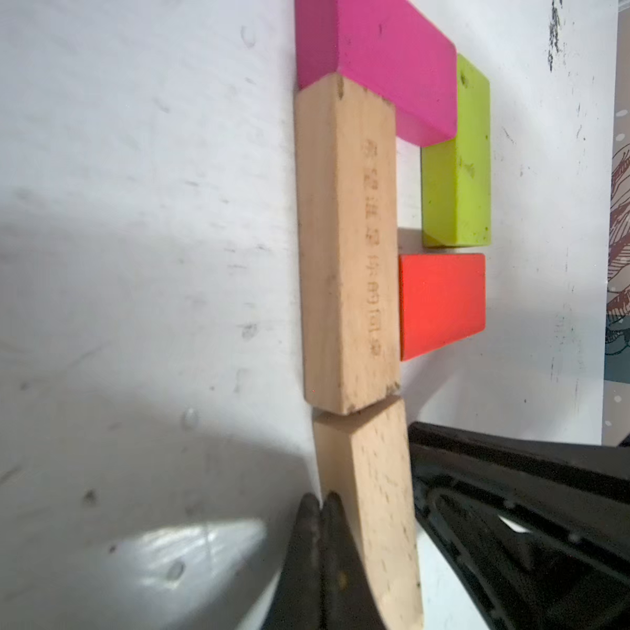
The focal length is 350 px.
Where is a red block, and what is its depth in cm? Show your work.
Pixel: (443, 294)
Opposite edges: (441, 254), (443, 346)
Size in the image = sqrt((443 - 441)^2 + (346 - 254)^2) = 92 px
True size: about 2.9 cm
Depth = focal length * true size / size in the image = 350 * 2.9 / 92 = 11.0 cm
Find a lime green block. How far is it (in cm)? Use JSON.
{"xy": [457, 160], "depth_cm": 12.4}
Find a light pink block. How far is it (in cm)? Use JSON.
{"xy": [369, 40], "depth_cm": 8.8}
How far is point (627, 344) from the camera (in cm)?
47.9
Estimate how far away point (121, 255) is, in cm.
6.4
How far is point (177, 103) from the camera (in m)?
0.069
